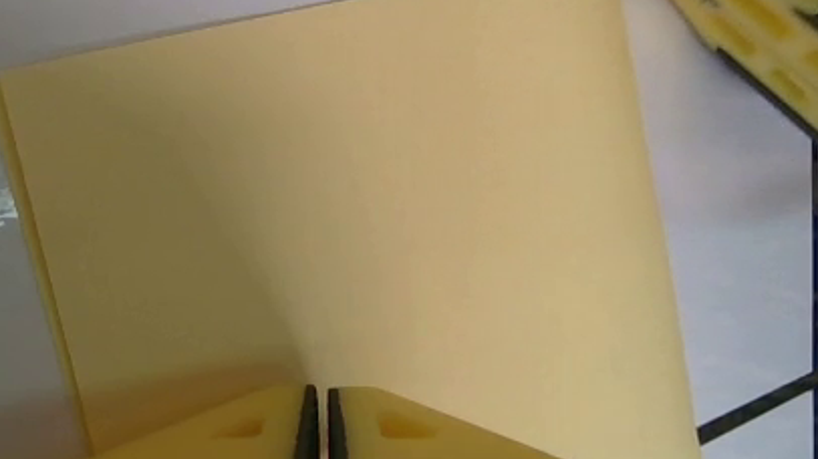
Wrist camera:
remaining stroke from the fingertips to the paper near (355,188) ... 2 cm.
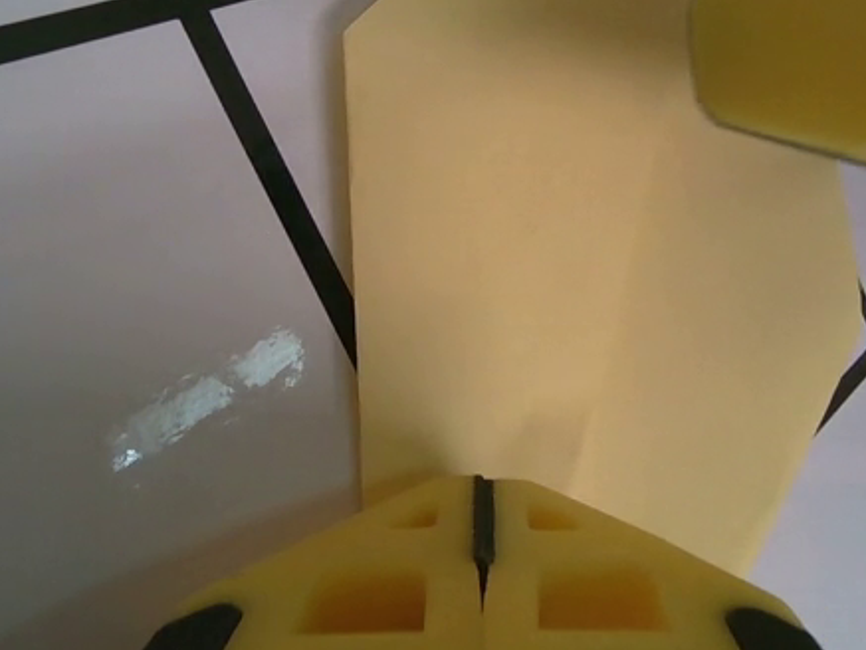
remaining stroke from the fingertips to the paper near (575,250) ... 4 cm.
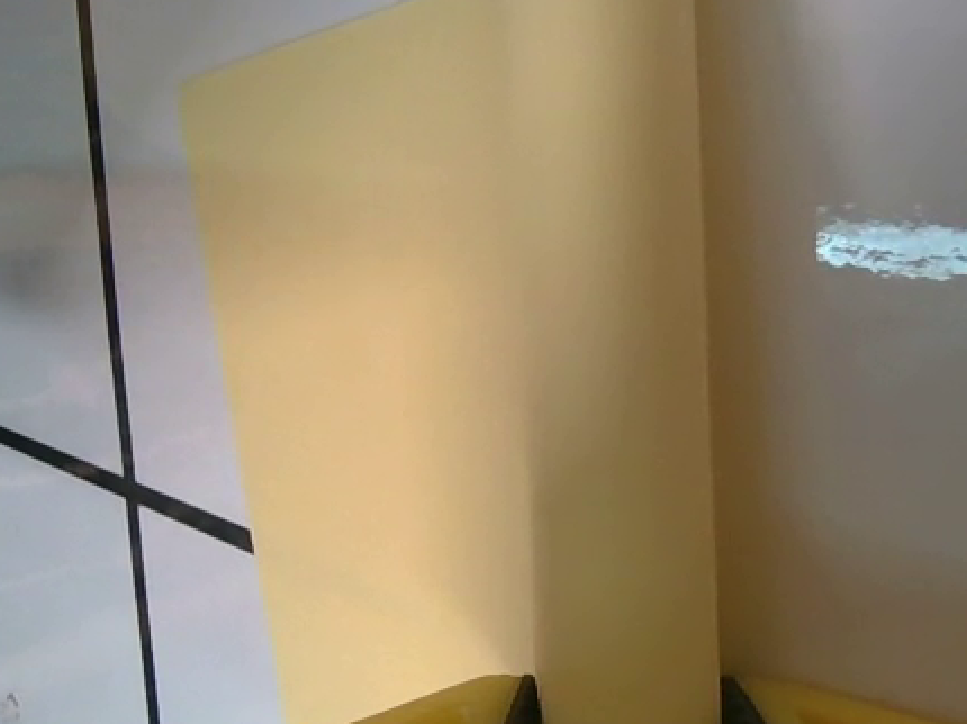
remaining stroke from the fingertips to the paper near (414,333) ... 3 cm.
